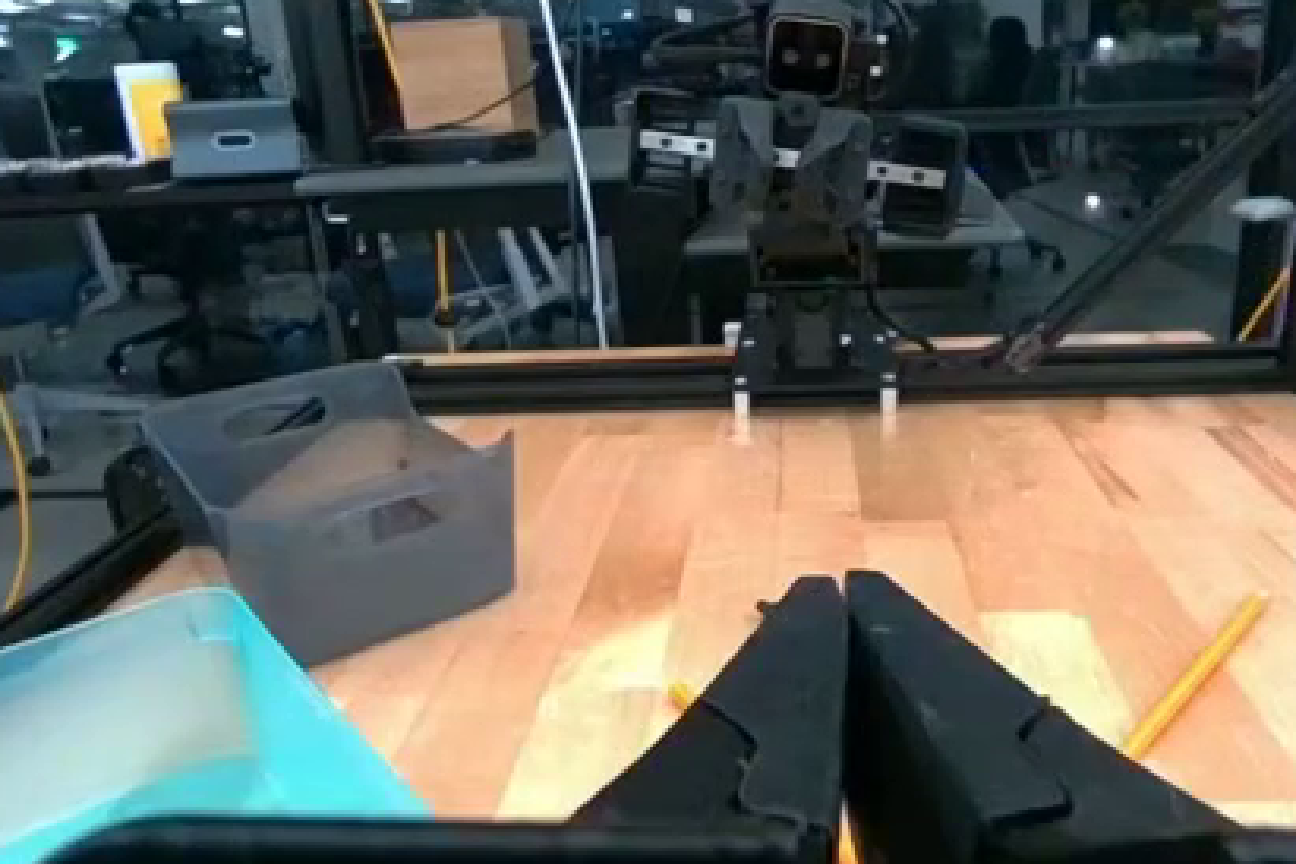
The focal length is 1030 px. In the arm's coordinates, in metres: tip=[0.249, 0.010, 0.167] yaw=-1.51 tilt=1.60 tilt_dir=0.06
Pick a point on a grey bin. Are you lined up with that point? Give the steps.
Grey bin: pixel (348, 509)
Where the gripper would land if it went straight down: below the picture
Error right in the picture ≈ -0.187 m
Error up in the picture ≈ 0.303 m
Picture right, in the arm's axes = (cos(yaw), sin(yaw)) = (cos(-1.51), sin(-1.51)) = (0.061, -0.998)
Picture up, in the arm's axes = (-sin(yaw), cos(yaw)) = (0.998, 0.061)
Move = error right × picture right + error up × picture up = -0.187 × (0.061, -0.998) + 0.303 × (0.998, 0.061) = (0.291, 0.205) m
Target = tip + move = (0.249, 0.010) + (0.291, 0.205) = (0.540, 0.215) m
Length of the move = √(0.291² + 0.205²) = 0.356 m
Lined up (within 0.02 m)? 0.356 ≥ 0.02, so no
